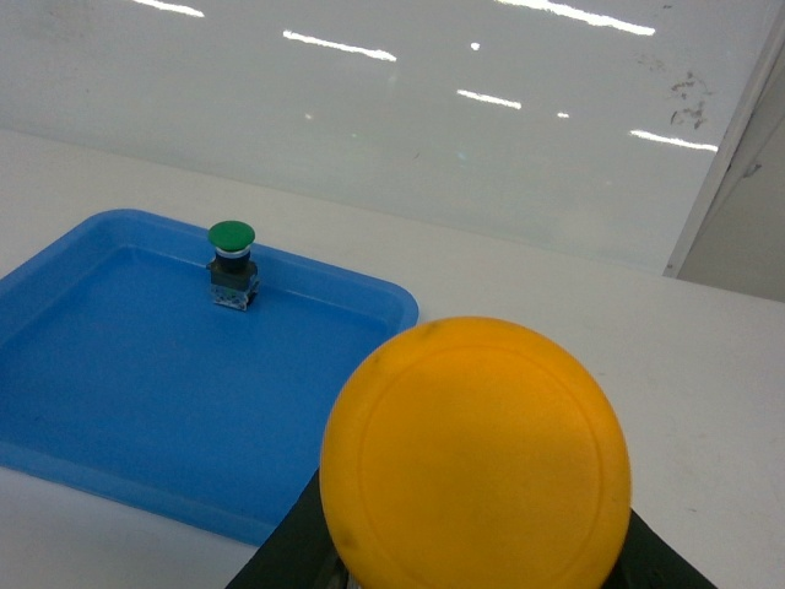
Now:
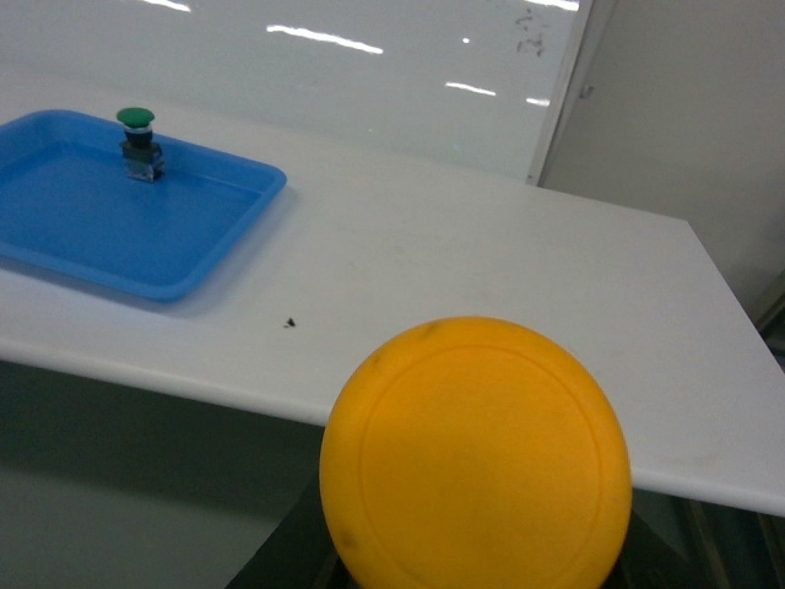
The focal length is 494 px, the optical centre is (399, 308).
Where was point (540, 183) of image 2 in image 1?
[680, 274]
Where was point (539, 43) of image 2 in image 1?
[698, 113]
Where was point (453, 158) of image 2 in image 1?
[578, 243]
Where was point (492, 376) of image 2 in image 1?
moved
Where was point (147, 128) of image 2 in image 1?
[245, 250]
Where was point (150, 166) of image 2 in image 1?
[244, 292]
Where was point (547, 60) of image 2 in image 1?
[707, 132]
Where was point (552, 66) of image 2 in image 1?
[712, 140]
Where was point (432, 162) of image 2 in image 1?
[555, 249]
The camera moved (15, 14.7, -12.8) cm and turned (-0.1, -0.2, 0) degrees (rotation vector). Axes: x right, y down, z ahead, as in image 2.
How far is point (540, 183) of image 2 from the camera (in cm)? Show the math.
Same point in image 1: (680, 274)
Lens distortion: small
With the camera's turn undone = (680, 274) rotated by (0.1, 0.2, 0) degrees = (682, 273)
Shift in x = 682 - 540 = 142 px
Pixels from centre = 682 - 399 = 283 px
Depth = (focal length * move right - pixels from centre * move ahead) / shift = (494 * 15 - 283 * (-12.8)) / 142 = (7410 - (-3622.4)) / 142 = 11032.4 / 142 = 77.7 cm
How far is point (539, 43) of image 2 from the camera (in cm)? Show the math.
Same point in image 1: (698, 113)
Lens distortion: small
With the camera's turn undone = (698, 113) rotated by (0.1, 0.2, 0) degrees = (701, 112)
Shift in x = 701 - 539 = 162 px
Pixels from centre = 701 - 399 = 302 px
Depth = (focal length * move right - pixels from centre * move ahead) / shift = (494 * 15 - 302 * (-12.8)) / 162 = (7410 - (-3865.6)) / 162 = 11275.6 / 162 = 69.6 cm
